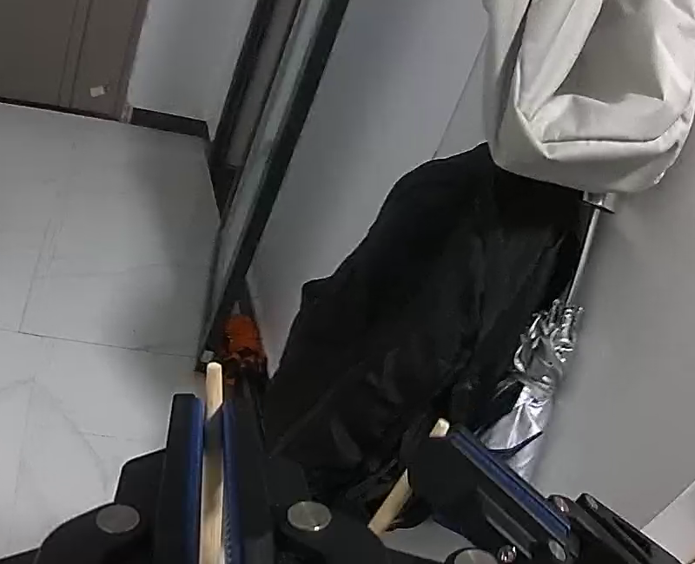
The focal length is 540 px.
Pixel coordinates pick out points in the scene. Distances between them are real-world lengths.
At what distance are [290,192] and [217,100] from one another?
127.6 centimetres

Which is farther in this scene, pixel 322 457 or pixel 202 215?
pixel 202 215

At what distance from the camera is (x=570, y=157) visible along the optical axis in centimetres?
34.3

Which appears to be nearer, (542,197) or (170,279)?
(542,197)

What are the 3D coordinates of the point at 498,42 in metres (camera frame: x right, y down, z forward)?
(0.113, -0.162, 0.339)

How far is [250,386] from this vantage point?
110.3 cm

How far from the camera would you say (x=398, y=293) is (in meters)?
0.493

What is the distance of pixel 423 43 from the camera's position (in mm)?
755

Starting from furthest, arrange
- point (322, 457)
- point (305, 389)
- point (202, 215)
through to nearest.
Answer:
point (202, 215)
point (305, 389)
point (322, 457)

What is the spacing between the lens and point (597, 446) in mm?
428

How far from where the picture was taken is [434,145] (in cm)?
70.8

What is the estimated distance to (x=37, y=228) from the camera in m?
1.289

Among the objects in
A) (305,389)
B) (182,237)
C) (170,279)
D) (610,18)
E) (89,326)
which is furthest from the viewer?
(182,237)

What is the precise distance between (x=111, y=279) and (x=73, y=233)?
22.5cm

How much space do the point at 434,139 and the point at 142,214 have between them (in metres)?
1.138

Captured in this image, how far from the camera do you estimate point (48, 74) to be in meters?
1.906

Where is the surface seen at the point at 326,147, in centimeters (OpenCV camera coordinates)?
(-3.6, -26.4, 103.7)

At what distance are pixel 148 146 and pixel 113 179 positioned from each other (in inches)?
15.11

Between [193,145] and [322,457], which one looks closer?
[322,457]

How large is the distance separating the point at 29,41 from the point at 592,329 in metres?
2.276

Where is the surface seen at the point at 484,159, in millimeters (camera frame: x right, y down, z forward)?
(131, -112, 483)

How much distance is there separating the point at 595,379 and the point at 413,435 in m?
0.176

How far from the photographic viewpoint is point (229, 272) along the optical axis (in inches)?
39.85
